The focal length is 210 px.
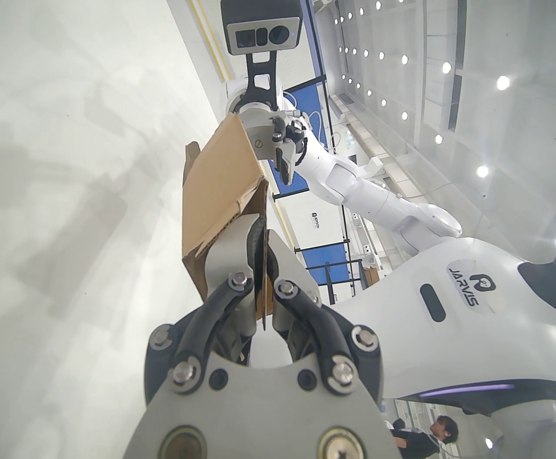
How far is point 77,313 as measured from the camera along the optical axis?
19.2cm

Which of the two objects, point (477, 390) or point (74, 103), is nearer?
point (74, 103)

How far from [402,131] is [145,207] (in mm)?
6542

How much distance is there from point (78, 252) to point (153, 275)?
10.4cm

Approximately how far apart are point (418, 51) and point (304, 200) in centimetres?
385.5

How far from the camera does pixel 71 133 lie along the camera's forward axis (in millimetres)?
214

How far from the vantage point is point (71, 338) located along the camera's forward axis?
182 millimetres

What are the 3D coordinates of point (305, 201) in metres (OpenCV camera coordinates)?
(0.676, -0.541, 3.566)

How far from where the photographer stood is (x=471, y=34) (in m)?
2.685

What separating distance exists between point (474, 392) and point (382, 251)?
209.97 inches

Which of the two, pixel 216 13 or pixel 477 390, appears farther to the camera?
pixel 216 13

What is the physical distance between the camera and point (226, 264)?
100 mm

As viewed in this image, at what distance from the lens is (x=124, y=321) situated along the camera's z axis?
0.237 m

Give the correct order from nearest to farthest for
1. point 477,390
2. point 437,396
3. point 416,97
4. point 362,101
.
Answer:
point 477,390 < point 437,396 < point 416,97 < point 362,101

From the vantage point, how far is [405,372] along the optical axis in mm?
339

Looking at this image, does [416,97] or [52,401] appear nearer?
[52,401]

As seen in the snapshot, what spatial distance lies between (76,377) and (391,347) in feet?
1.470

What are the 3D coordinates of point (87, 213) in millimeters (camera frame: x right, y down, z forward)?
(-196, -21, 220)

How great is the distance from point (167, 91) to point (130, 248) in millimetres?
328

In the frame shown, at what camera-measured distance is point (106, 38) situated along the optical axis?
26.8 cm

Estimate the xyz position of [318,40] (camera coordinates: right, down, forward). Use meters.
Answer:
(0.566, -2.072, 2.124)

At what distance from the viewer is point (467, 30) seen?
272.1cm

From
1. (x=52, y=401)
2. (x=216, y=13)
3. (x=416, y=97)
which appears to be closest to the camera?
(x=52, y=401)
